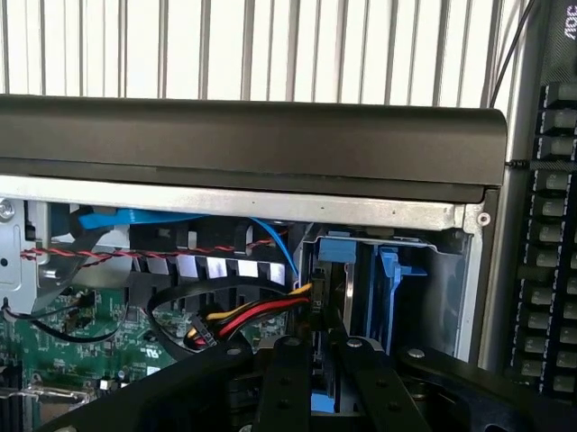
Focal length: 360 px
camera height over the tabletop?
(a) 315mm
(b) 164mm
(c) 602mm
a
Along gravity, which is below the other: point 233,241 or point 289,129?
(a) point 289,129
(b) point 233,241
b
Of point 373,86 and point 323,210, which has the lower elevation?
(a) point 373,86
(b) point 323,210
a
